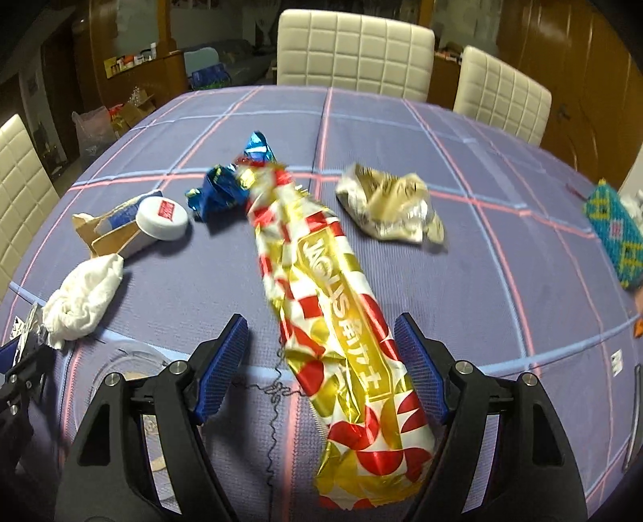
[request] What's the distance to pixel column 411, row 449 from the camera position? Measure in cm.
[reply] It's about 7.1 centimeters away.
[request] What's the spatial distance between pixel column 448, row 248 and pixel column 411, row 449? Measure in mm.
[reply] About 144 millimeters.
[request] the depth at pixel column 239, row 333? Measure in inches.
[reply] Around 4.2 inches.
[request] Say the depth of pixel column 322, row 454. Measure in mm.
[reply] Pixel column 322, row 454 sits about 88 millimeters away.
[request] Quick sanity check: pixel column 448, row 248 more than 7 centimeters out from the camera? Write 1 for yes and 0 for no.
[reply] 1
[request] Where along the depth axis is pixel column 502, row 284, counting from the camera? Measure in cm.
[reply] 15.4 centimeters.
